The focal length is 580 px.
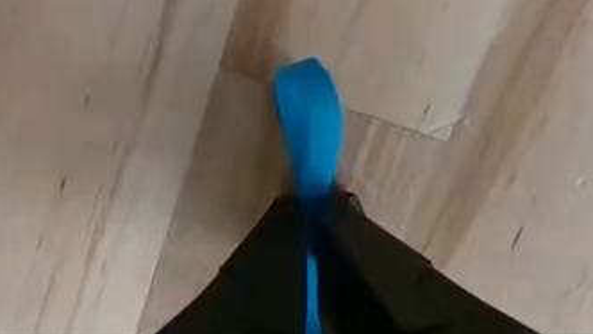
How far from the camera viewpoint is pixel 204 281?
0.11m

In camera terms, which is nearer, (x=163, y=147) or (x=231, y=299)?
(x=231, y=299)

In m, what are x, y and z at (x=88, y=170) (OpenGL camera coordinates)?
(-0.037, -0.001, -0.101)

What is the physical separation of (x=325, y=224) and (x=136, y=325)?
0.04m

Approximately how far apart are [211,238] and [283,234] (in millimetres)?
24

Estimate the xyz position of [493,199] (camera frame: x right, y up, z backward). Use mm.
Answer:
(35, -6, -107)

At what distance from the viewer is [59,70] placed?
0.10 metres

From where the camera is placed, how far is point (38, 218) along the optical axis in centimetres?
10.3

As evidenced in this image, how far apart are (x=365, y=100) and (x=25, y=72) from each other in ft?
0.19

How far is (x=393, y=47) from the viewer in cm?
9.7

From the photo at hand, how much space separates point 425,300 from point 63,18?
0.231 feet

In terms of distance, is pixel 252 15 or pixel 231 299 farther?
pixel 252 15

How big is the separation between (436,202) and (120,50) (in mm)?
61

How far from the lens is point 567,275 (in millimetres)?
113

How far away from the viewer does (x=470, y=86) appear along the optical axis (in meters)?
0.10

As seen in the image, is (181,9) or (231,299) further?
(181,9)

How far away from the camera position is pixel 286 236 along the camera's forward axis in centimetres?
8.6

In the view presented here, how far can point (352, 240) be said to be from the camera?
0.283 ft

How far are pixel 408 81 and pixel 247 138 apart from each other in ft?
0.10

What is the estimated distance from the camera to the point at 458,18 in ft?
0.31

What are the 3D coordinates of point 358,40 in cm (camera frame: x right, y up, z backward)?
(1.0, 2.1, -9.6)
